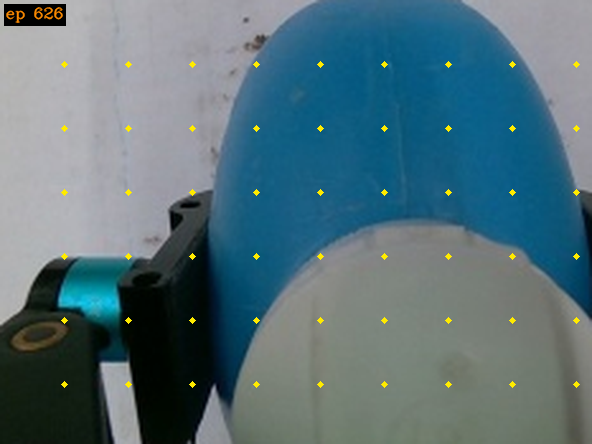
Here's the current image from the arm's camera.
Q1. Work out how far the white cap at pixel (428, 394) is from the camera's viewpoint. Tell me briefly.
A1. The depth is 54 millimetres.

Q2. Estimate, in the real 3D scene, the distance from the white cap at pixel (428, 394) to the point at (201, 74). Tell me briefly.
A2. ~201 millimetres

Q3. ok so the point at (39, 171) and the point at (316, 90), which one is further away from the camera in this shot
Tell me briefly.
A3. the point at (39, 171)

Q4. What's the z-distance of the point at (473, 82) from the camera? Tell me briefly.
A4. About 84 millimetres from the camera.

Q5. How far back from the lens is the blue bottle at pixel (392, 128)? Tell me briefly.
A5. It's 80 millimetres away.

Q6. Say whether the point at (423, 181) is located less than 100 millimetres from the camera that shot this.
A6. Yes.

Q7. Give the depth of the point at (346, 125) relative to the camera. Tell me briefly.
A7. Looks like 81 millimetres.

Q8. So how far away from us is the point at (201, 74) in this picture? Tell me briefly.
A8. Estimated at 232 millimetres.

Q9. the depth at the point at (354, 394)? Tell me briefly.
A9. Looks like 55 millimetres.

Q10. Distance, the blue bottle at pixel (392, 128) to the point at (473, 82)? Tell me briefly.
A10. Best guess: 16 millimetres.

